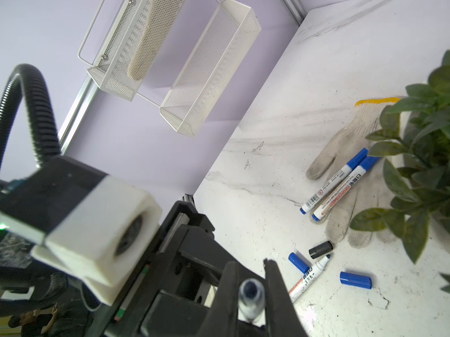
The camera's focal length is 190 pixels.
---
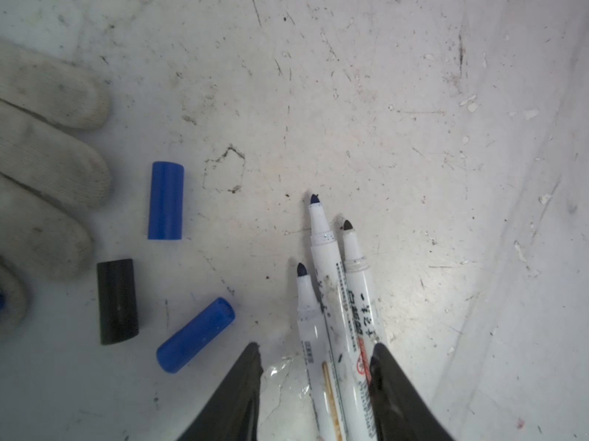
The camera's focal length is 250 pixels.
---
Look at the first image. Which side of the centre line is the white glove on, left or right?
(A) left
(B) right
B

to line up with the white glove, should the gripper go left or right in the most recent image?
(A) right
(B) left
B

